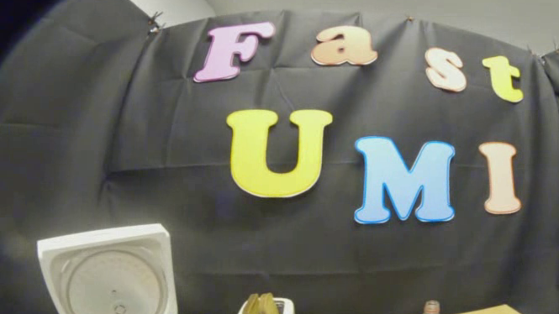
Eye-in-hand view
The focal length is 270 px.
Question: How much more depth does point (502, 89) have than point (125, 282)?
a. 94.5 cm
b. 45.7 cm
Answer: b. 45.7 cm

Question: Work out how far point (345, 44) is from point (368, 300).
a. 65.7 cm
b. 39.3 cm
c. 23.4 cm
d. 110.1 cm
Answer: d. 110.1 cm

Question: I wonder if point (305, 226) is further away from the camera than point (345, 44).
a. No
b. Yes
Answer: a. No

